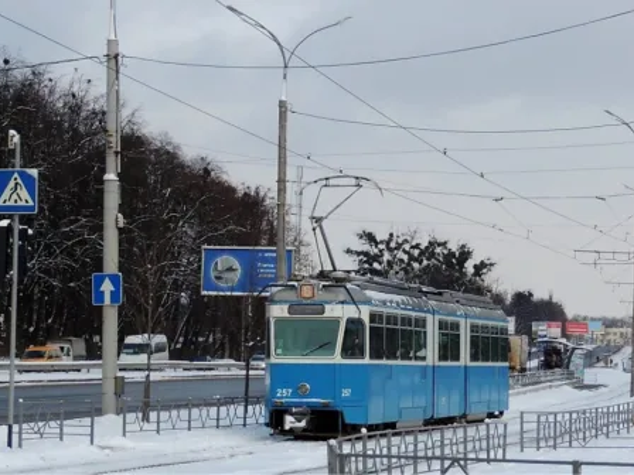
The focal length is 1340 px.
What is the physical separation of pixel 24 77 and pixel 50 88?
2584 millimetres

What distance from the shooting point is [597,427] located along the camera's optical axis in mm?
29522

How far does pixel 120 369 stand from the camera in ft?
223

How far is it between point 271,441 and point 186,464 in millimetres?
5656

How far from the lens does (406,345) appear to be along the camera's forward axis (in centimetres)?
2805

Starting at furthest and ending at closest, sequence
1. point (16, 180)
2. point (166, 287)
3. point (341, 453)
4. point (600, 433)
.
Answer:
point (166, 287)
point (600, 433)
point (16, 180)
point (341, 453)

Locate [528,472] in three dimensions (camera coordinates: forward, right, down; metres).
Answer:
(18.34, 2.89, 3.22)

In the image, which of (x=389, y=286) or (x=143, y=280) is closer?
(x=389, y=286)

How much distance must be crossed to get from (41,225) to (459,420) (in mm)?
38487

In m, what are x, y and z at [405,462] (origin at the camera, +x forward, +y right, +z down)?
(17.24, 1.14, 2.90)

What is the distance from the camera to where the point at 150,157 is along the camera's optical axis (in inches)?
3046

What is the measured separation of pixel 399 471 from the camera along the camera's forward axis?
17.4 m

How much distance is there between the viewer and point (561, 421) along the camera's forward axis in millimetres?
26855

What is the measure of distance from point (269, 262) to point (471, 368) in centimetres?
1640

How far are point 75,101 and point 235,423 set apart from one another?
4309cm

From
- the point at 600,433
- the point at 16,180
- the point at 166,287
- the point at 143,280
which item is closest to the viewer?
the point at 16,180

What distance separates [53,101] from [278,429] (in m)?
46.4

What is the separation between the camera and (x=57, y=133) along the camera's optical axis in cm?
6876

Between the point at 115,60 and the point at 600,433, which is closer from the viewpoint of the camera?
the point at 115,60

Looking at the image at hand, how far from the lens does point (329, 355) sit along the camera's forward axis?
2564 cm

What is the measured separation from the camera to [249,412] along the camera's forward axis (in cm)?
3489

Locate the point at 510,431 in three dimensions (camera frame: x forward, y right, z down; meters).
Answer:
(30.91, 4.45, 4.48)

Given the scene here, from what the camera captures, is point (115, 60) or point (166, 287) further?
point (166, 287)
